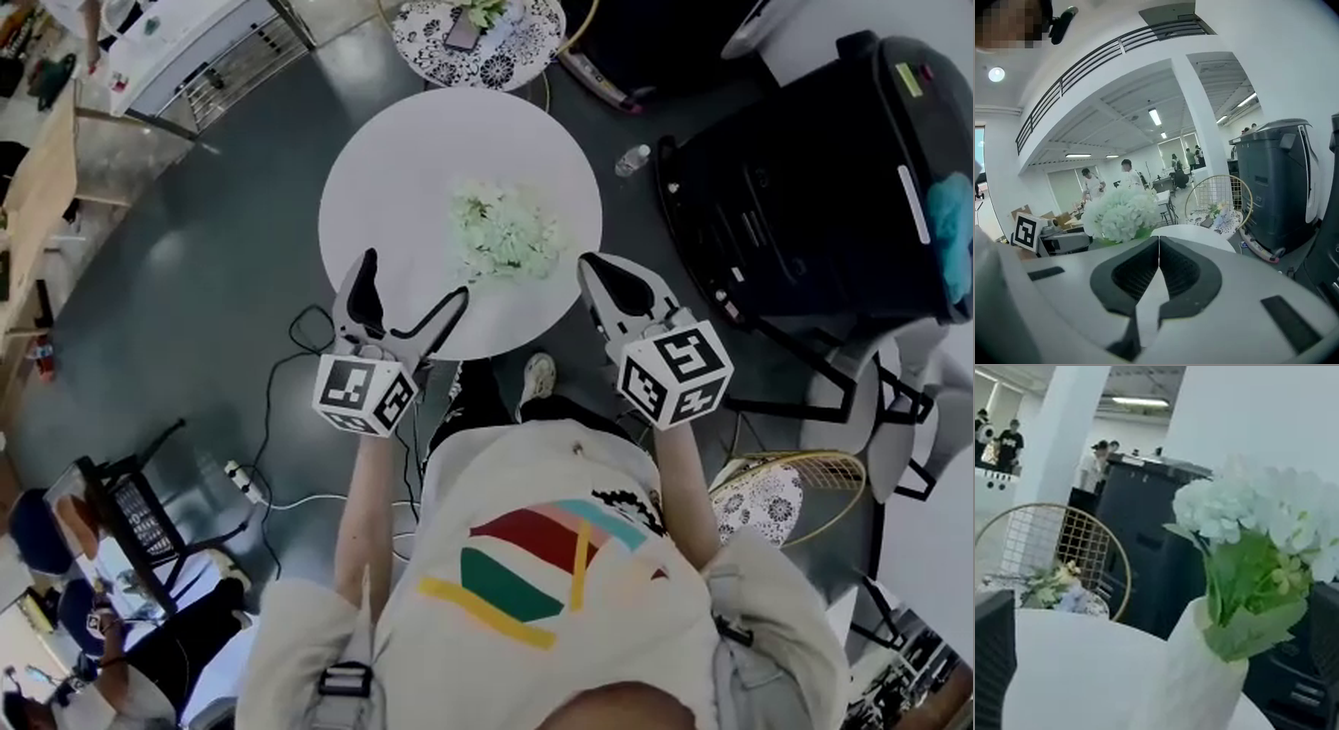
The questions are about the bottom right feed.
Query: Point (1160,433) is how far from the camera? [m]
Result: Maybe 4.587m.
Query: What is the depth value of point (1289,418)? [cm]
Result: I'd say 141.4cm.
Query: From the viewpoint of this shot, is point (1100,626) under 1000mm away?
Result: yes
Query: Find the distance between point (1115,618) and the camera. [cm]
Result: Its depth is about 83.3cm.
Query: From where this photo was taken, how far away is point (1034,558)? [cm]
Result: About 136.4cm from the camera.
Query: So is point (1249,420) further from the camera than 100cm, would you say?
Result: yes
